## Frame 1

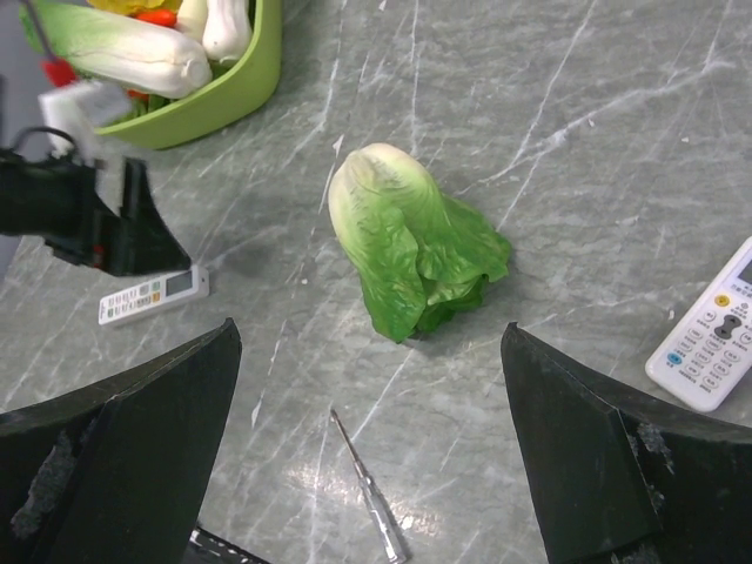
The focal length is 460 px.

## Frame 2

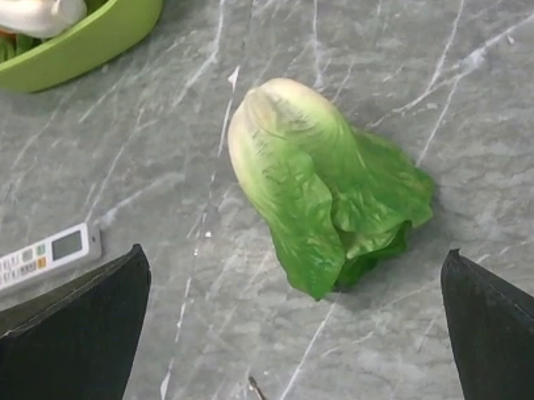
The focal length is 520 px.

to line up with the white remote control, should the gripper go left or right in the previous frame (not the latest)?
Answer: left
